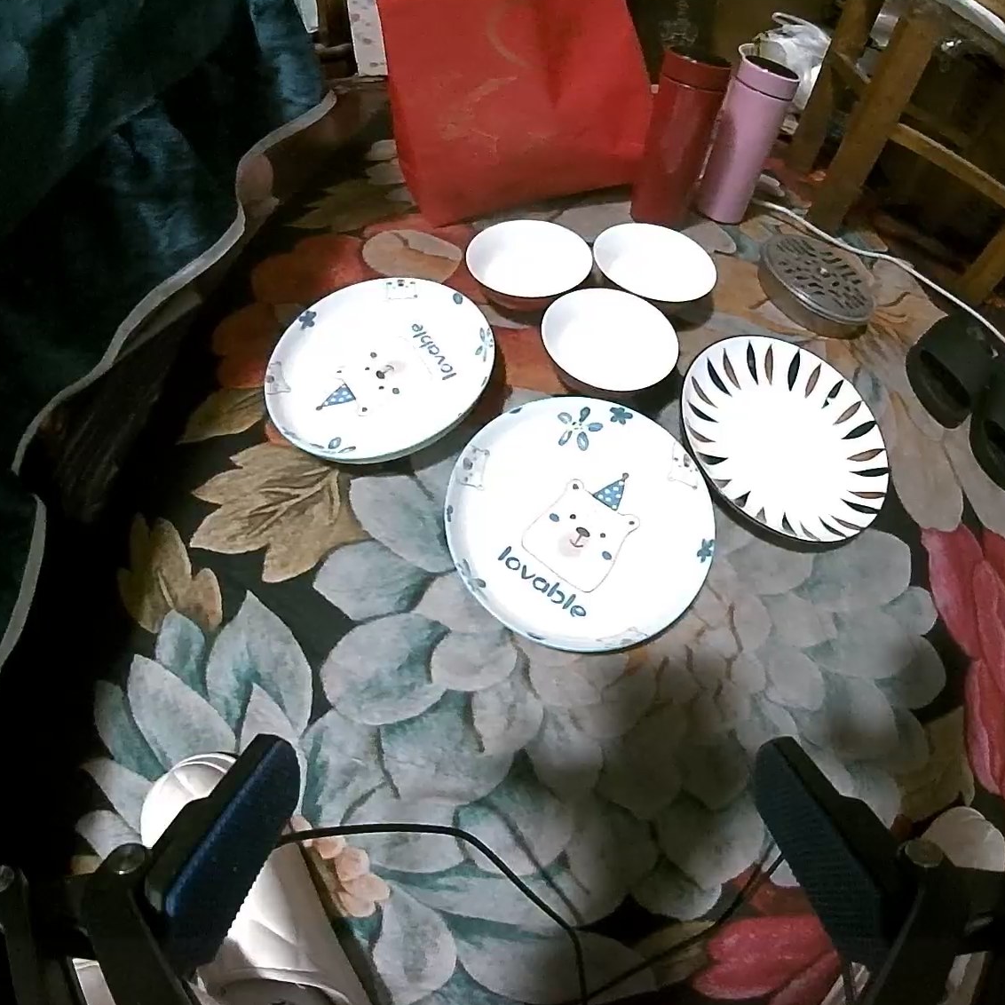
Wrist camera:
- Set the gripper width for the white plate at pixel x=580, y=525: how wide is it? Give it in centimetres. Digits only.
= 18.5
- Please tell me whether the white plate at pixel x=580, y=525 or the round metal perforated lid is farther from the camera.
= round metal perforated lid
